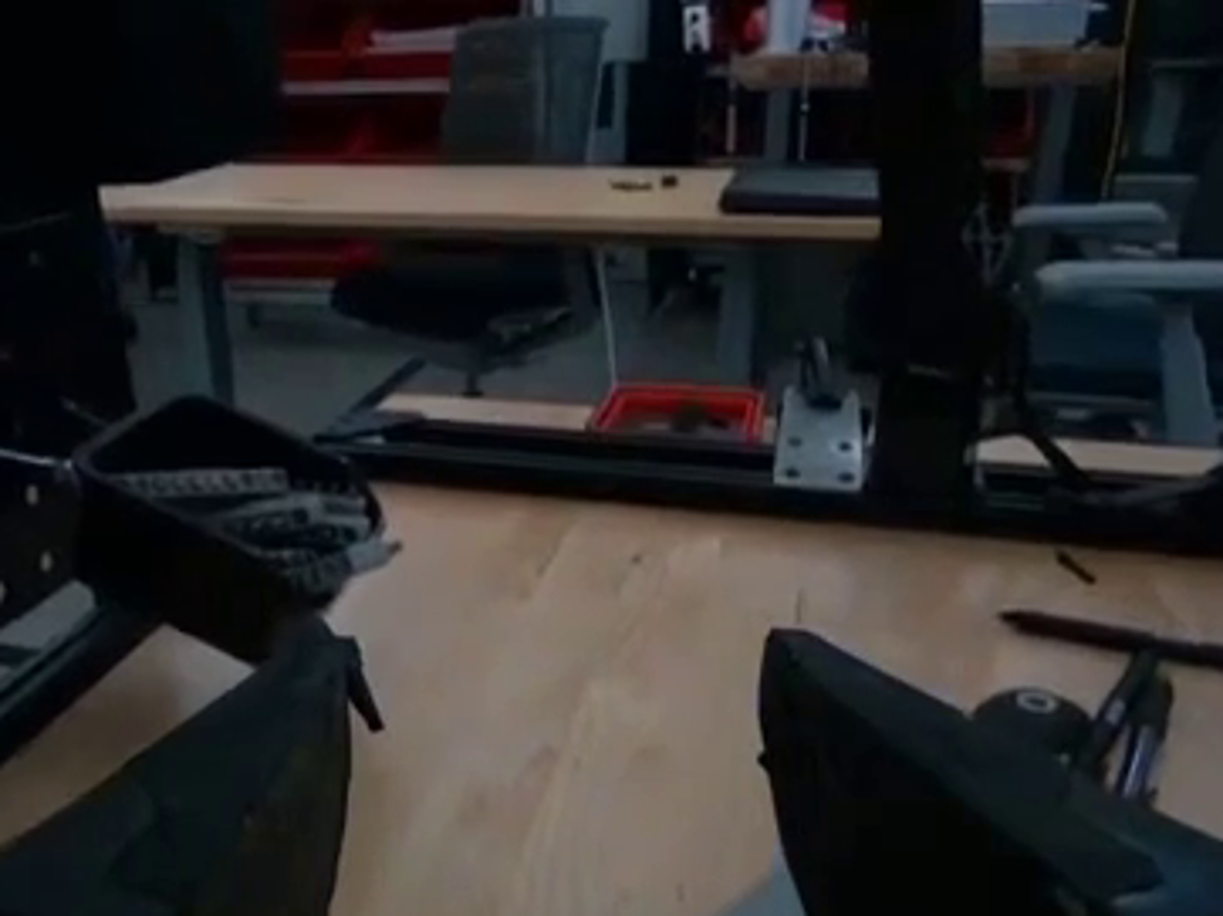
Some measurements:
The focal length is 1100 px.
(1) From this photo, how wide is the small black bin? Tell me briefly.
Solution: The small black bin is roughly 11.6 cm across.
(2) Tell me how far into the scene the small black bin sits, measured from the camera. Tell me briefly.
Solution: In camera coordinates, the small black bin has a depth of 44.6 cm.
